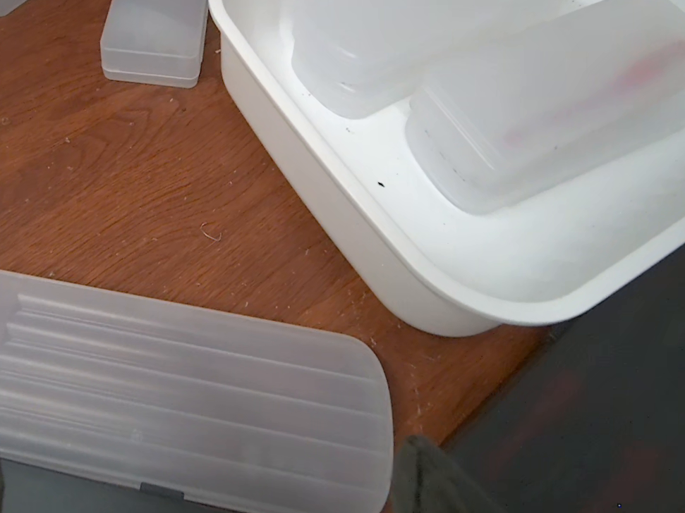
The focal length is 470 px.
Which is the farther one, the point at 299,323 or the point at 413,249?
the point at 299,323

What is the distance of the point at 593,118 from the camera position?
0.313 metres

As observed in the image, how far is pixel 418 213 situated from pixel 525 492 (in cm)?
13.6

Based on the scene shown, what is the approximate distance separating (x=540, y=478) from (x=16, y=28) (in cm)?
39.3

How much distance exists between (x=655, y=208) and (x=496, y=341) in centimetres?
13.5

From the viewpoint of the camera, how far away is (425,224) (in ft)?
0.994

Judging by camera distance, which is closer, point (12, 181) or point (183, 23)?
point (12, 181)

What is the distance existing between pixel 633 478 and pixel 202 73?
30.0cm

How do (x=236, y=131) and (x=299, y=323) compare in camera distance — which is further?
(x=236, y=131)

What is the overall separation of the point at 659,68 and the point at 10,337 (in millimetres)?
391

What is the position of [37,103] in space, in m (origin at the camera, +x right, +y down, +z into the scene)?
(-0.198, -0.093, 0.264)

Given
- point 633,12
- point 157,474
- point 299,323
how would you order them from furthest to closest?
point 633,12
point 299,323
point 157,474

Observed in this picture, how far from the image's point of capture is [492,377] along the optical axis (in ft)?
0.916

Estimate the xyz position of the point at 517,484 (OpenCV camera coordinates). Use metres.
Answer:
(0.066, 0.085, 0.236)

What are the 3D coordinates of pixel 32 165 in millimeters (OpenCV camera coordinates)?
(-186, -50, 247)

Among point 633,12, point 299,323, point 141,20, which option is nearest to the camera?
point 299,323

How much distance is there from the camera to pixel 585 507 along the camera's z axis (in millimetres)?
242

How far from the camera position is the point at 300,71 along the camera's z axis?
322mm

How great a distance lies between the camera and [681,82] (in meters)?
0.346

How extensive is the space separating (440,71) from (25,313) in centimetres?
25.8

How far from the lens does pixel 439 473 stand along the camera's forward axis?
0.098m

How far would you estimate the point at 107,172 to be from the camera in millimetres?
260

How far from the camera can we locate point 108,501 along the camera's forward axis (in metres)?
0.175
